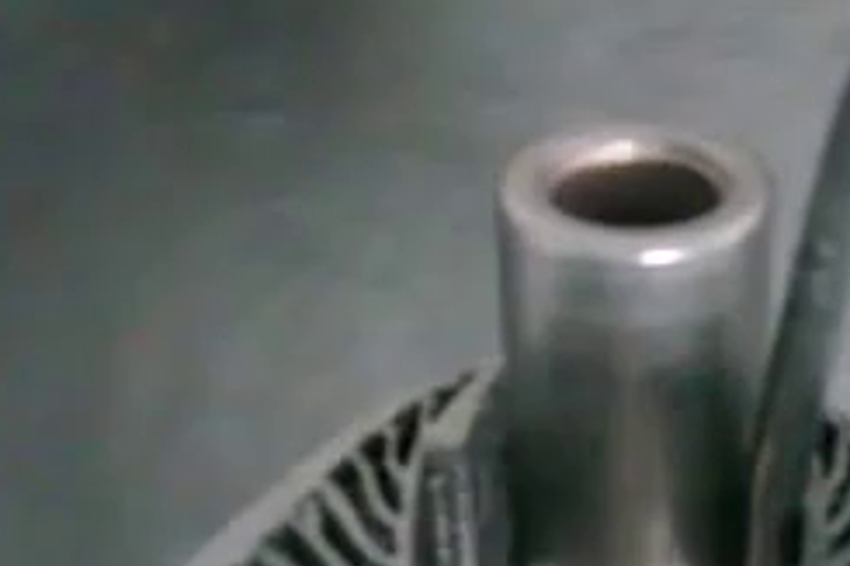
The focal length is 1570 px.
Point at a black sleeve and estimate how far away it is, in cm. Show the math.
Position in the image: (633, 397)
Opposite edges: (497, 383), (756, 411)
Size in the image = sqrt((756 - 497)**2 + (411 - 383)**2) = 261 px
Actual size ~ 2.0 cm
Depth = focal length * actual size / size in the image = 1570 * 2.0 / 261 = 12.0 cm
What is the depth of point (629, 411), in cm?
11.4
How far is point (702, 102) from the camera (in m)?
0.25
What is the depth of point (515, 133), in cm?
25.2
